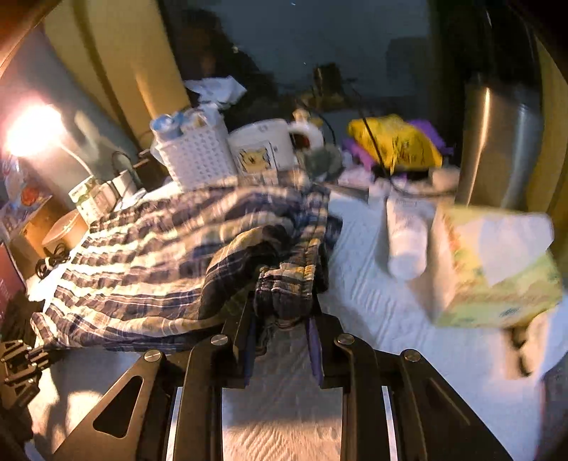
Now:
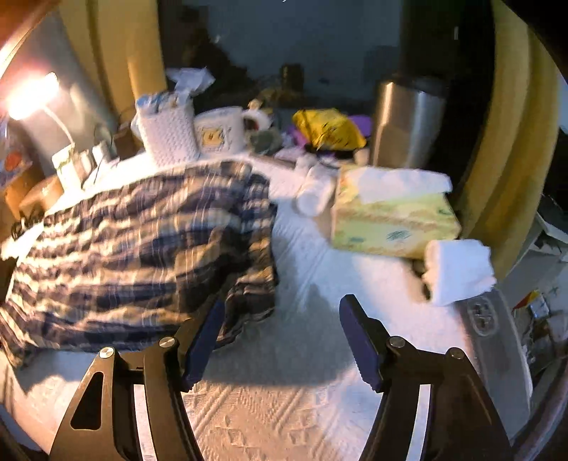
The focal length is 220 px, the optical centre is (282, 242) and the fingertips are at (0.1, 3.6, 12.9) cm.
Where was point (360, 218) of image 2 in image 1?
[479, 300]
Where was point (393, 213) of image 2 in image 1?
[514, 289]
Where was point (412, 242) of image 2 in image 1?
[520, 314]
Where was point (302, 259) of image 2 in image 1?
[402, 341]
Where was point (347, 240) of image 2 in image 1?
[456, 320]
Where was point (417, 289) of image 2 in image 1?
[513, 364]
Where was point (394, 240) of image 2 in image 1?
[505, 316]
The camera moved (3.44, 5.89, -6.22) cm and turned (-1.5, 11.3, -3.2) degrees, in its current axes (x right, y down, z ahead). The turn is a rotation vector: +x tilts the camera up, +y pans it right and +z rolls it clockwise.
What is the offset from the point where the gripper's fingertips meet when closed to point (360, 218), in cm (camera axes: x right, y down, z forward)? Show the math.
Match in image 1: (479, 300)
Lens distortion: too large to triangulate
Depth: about 17.3 cm
Right of the camera: about 6.4 cm
Down from the camera: about -2.0 cm
From the fingertips = (right, down, depth) - fingertips = (6.4, -2.0, 17.3) - (0.1, 3.6, 12.9) = (6.3, -5.6, 4.4) cm
Would the fingertips close on that exact spot? no
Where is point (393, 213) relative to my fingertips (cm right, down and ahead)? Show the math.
Match in image 1: (514, 289)
Lens distortion: too large to triangulate
Depth: about 16.2 cm
Right of the camera: about 9.1 cm
Down from the camera: about -2.4 cm
From the fingertips = (right, down, depth) - fingertips = (9.1, -2.4, 16.2) - (0.1, 3.6, 12.9) = (9.0, -6.0, 3.3) cm
Would the fingertips close on that exact spot? no
